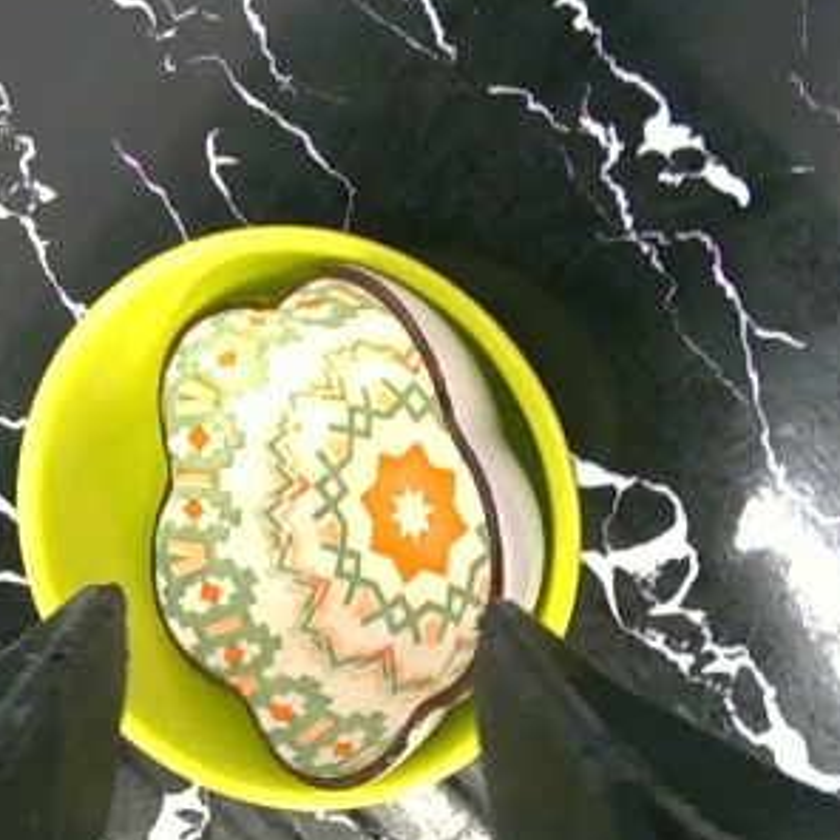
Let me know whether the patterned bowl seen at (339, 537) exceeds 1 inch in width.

Yes

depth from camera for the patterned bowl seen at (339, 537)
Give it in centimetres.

20.6 centimetres

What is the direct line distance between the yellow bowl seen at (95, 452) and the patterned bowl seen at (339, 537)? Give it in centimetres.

5.9 centimetres

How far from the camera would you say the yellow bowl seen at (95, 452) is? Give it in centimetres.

23.3 centimetres

